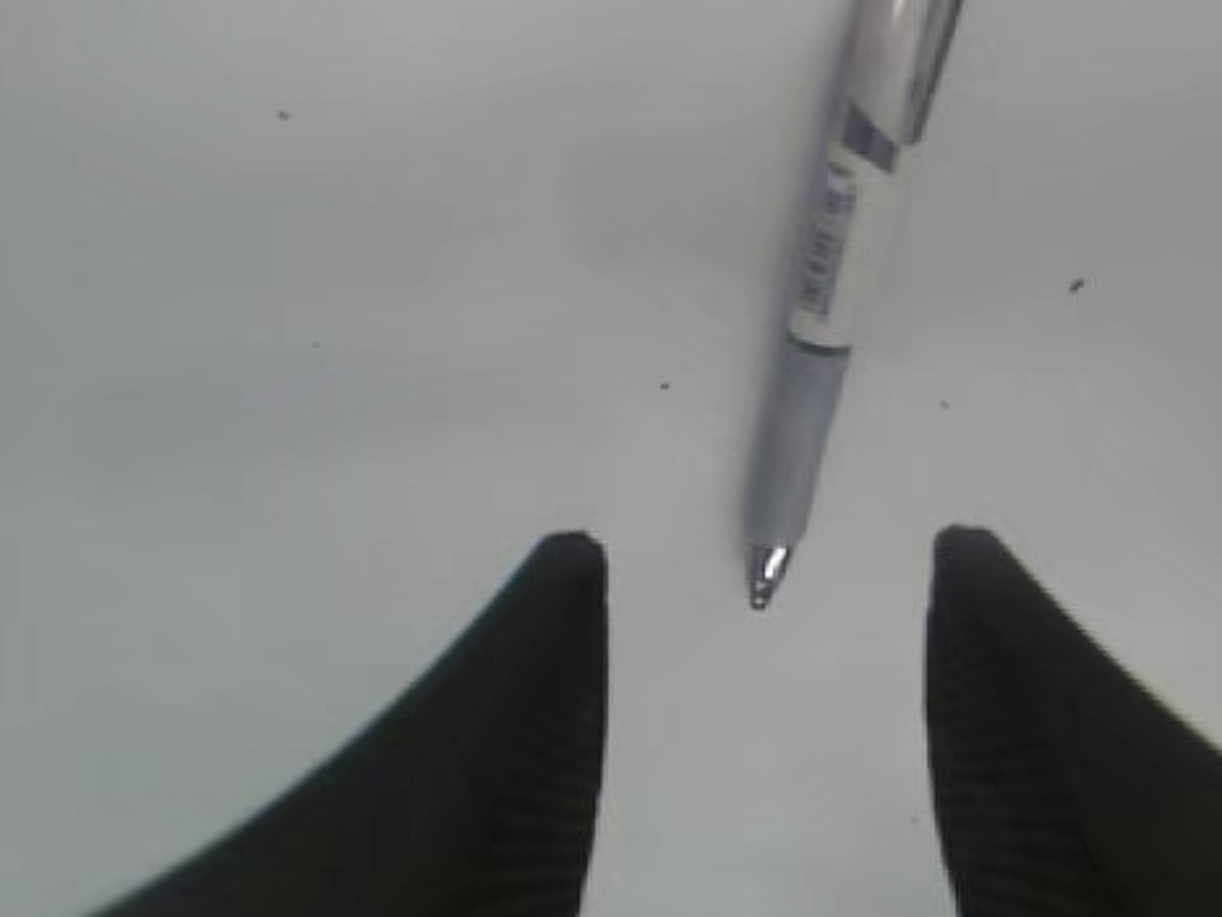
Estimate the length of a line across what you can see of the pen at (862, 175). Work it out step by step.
Actual size ≈ 1.5 cm
Edges: (813, 163), (902, 186)
Size in pixels = √((902 − 813)² + (186 − 163)²) = 92 px
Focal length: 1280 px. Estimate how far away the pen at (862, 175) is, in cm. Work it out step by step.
Distance = focal length × actual size ÷ size in pixels = 1280 × 1.5 ÷ 92 = 20.9 cm
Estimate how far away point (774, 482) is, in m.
0.226
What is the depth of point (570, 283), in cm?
21.5
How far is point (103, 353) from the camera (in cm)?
21.3
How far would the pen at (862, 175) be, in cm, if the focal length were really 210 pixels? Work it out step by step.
Distance = focal length × actual size ÷ size in pixels = 210 × 1.5 ÷ 92 = 3.4 cm
